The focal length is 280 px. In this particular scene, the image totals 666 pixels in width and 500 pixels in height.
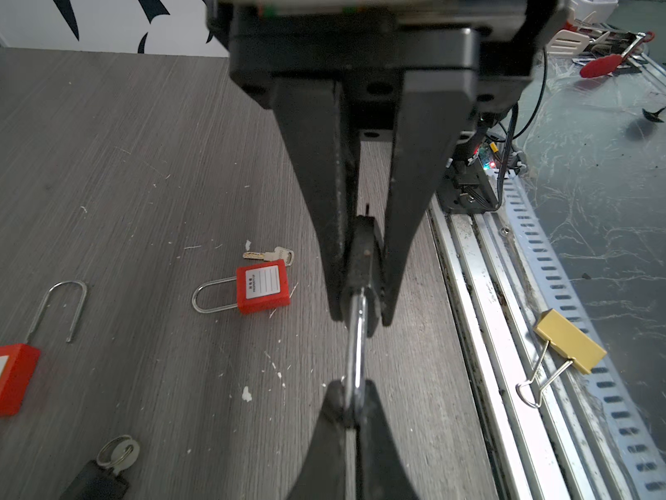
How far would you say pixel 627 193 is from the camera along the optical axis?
35.3cm

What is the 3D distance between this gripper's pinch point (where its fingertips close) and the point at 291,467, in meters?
0.162

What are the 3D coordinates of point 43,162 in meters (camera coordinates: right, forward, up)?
(-0.358, 0.366, 0.102)

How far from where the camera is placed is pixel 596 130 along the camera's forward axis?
1.373 ft

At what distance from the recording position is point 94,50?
560 millimetres

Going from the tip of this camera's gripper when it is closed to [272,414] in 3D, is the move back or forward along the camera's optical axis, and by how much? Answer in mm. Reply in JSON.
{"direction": "forward", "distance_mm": 136}

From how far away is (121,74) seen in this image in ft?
1.545

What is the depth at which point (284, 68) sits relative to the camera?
6.9cm

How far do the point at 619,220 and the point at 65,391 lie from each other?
1.967ft

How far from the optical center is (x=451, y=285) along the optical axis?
11.95 inches

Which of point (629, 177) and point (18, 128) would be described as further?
point (18, 128)

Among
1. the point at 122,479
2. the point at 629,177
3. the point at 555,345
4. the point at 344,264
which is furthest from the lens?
the point at 629,177

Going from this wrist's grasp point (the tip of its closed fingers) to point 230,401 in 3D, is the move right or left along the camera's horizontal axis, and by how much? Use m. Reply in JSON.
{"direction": "left", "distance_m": 0.087}

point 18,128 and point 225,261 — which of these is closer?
point 225,261

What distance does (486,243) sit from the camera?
31.6 cm

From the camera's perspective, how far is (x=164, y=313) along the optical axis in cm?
27.2

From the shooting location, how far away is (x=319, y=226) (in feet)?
0.301

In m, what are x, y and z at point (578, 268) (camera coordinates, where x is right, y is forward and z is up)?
(0.276, 0.297, -0.019)

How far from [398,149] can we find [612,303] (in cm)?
34.8

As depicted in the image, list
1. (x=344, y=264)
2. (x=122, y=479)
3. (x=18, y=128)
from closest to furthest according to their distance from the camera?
(x=344, y=264), (x=122, y=479), (x=18, y=128)

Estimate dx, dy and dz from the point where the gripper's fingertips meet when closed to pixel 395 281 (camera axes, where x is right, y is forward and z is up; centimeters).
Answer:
(1.8, 0.5, 3.7)

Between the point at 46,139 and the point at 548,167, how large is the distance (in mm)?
684

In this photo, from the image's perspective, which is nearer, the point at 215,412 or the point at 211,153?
the point at 215,412

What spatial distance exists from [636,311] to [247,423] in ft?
1.278

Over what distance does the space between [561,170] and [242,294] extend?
44.5 cm

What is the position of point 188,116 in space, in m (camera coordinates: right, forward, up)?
(-0.212, 0.421, 0.185)

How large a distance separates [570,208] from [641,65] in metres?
0.505
